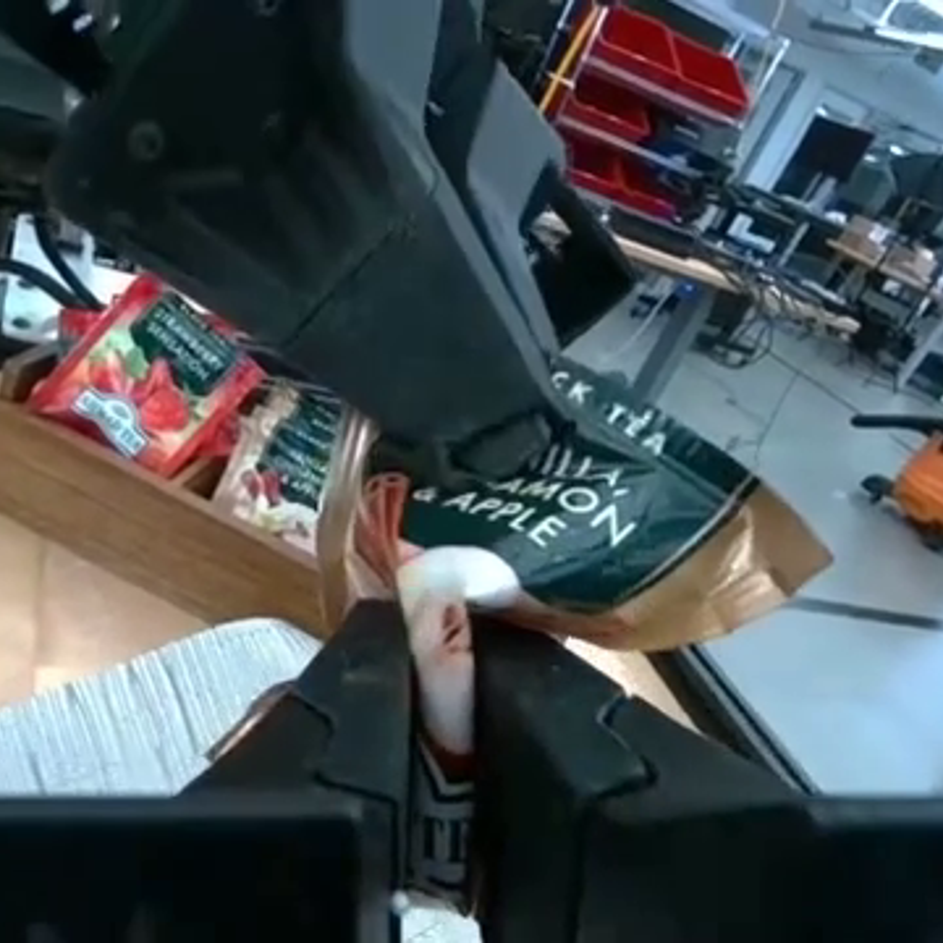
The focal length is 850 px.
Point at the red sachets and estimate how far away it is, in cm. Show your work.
Pixel: (147, 373)
Opposite edges: (81, 339), (230, 415)
Span in pixels = sqrt((230 - 81)^2 + (415 - 339)^2) = 167 px
Physical span: about 7.0 cm
Depth = focal length * physical span / span in pixels = 850 * 7.0 / 167 = 35.6 cm
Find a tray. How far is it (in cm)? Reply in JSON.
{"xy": [111, 514], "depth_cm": 34.4}
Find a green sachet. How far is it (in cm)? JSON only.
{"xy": [624, 535], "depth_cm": 9.8}
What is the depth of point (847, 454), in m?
3.980
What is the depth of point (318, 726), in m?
0.069
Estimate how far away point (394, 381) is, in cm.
10.9
